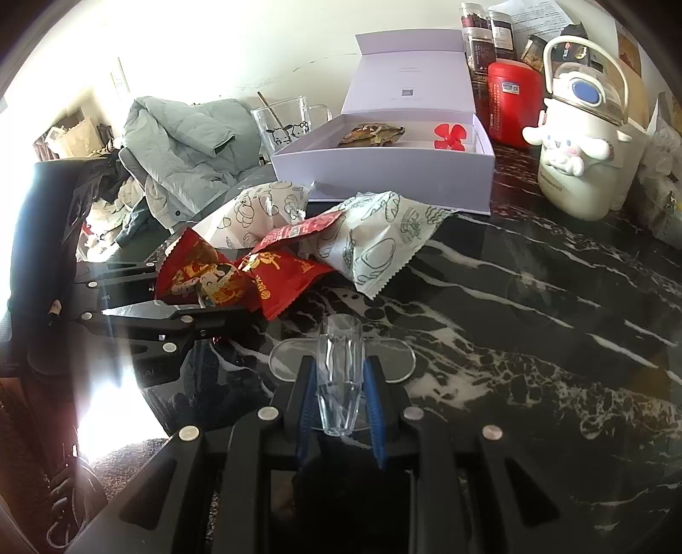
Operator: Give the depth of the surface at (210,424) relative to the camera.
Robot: ~13 centimeters
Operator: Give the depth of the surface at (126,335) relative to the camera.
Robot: ~10 centimeters
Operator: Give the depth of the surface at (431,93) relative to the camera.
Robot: ~32 centimeters
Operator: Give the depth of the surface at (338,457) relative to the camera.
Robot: ~11 centimeters
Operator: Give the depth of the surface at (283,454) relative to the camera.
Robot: ~6 centimeters
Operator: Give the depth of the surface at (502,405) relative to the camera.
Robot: ~11 centimeters
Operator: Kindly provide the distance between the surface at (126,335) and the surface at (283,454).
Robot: ~10 centimeters
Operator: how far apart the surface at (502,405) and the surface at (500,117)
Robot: ~45 centimeters
